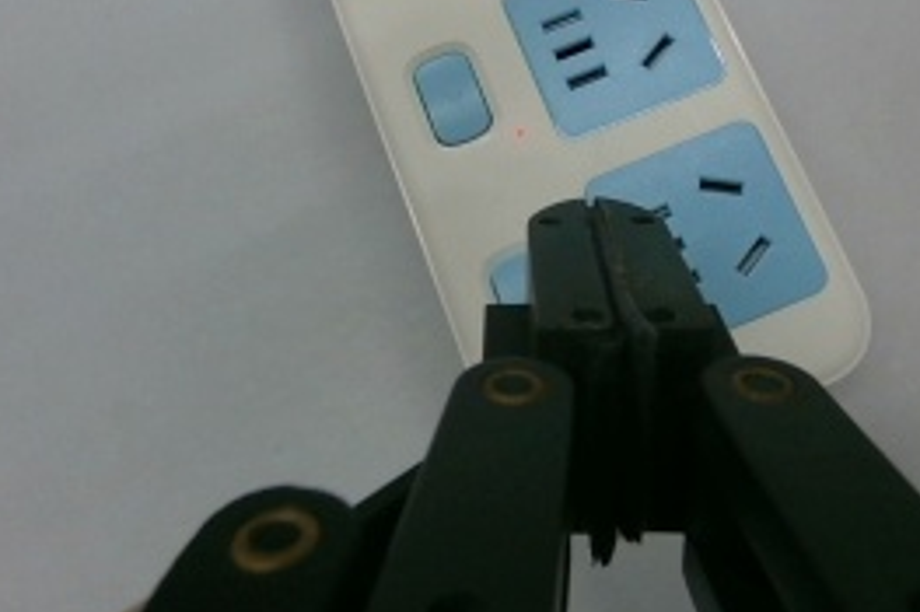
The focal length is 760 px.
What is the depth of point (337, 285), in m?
0.169
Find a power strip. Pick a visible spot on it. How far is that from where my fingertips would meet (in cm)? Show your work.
Where the fingertips would meet: pixel (597, 253), depth ≈ 11.2 cm
Power strip: pixel (561, 85), depth ≈ 14.4 cm
Ahead = object depth − fingertip depth = 14.4 − 11.2 = 3.2 cm
Right of the fingertips ≈ -0.4 cm
Down from the fingertips ≈ -3.0 cm
Distance = √(ahead² + right² + down²) = √(3.2² + (-0.4)² + (-3.0)²) = 4.4 cm
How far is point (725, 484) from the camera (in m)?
0.066
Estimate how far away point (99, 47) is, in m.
0.185
